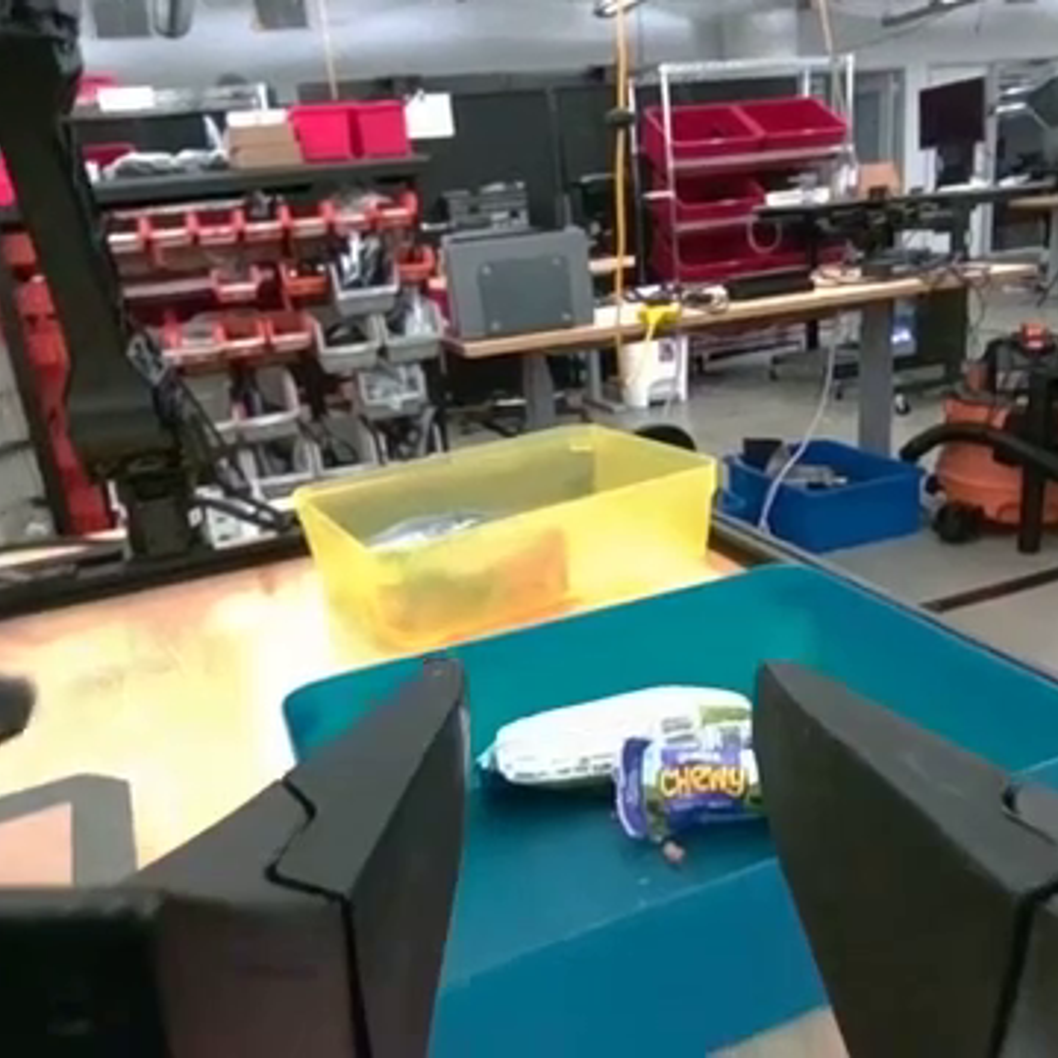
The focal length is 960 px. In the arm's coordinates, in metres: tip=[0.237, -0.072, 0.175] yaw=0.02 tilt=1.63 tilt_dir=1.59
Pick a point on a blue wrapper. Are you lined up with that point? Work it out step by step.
Blue wrapper: pixel (683, 780)
Spot straight below the gripper: below the picture
Offset right in the picture ≈ 0.037 m
Offset up in the picture ≈ 0.235 m
Picture right, in the arm's axes = (cos(yaw), sin(yaw)) = (cos(0.02), sin(0.02)) = (1.000, 0.020)
Picture up, in the arm's axes = (-sin(yaw), cos(yaw)) = (-0.020, 1.000)
Move = offset right * picture right + offset up * picture up = 0.037 * (1.000, 0.020) + 0.235 * (-0.020, 1.000) = (0.032, 0.236) m
New position = tip + move = (0.237, -0.072) + (0.032, 0.236) = (0.269, 0.164) m
Distance to move = sqrt(0.032^2 + 0.236^2) = 0.238 m
Lined up (within 0.02 m)? 0.238 >= 0.02, so no
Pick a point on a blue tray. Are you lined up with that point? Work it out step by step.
Blue tray: pixel (618, 956)
Spot straight below the gripper: below the picture
Offset right in the picture ≈ 0.001 m
Offset up in the picture ≈ 0.116 m
Picture right, in the arm's axes = (cos(yaw), sin(yaw)) = (cos(0.02), sin(0.02)) = (1.000, 0.020)
Picture up, in the arm's axes = (-sin(yaw), cos(yaw)) = (-0.020, 1.000)
Move = offset right * picture right + offset up * picture up = 0.001 * (1.000, 0.020) + 0.116 * (-0.020, 1.000) = (-0.001, 0.116) m
New position = tip + move = (0.237, -0.072) + (-0.001, 0.116) = (0.236, 0.044) m
Distance to move = sqrt((-0.001)^2 + 0.116^2) = 0.116 m
Lined up (within 0.02 m)? 0.116 >= 0.02, so no
